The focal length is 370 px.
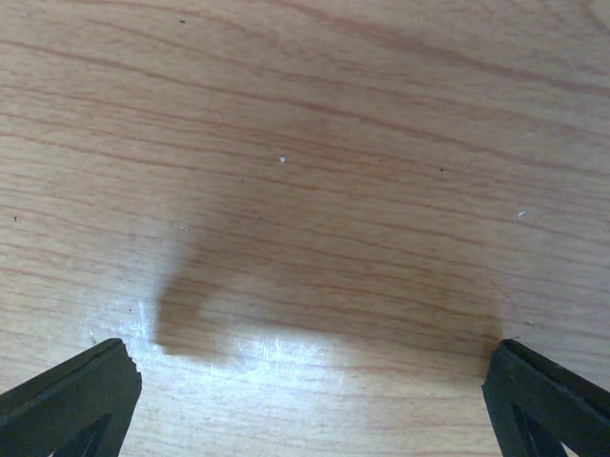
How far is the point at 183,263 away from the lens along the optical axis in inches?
3.95

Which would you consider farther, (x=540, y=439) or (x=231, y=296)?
(x=231, y=296)

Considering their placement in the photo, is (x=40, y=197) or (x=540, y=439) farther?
(x=40, y=197)

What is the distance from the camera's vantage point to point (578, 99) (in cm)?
8.3

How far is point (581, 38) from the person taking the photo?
80mm

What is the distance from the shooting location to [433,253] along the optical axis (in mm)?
93

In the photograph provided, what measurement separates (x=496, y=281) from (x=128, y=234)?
0.317 ft

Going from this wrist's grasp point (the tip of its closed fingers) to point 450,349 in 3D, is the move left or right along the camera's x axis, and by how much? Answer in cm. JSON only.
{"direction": "right", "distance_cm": 3.7}

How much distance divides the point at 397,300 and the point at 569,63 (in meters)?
0.067

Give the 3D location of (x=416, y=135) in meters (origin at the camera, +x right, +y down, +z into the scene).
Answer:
(0.026, -0.022, 0.088)

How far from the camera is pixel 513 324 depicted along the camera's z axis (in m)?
0.095

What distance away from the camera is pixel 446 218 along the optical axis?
91 millimetres

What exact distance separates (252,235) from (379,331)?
0.139 feet

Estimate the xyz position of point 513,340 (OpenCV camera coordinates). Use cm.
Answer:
(4.9, 2.6, 8.7)

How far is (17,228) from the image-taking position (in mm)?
103

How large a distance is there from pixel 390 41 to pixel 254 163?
0.139ft

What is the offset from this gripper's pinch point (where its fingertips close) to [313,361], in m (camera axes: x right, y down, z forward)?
(0.001, 0.003, 0.007)

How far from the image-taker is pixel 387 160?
8.9 centimetres

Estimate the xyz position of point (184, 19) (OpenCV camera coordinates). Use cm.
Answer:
(-2.9, -4.9, 8.7)

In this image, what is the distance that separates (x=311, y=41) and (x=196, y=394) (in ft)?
0.329

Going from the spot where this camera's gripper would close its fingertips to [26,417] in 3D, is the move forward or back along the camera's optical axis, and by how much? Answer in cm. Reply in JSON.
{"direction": "back", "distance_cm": 3.6}

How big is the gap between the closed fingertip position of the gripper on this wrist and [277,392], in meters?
0.019

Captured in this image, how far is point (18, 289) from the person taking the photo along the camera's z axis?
0.107m
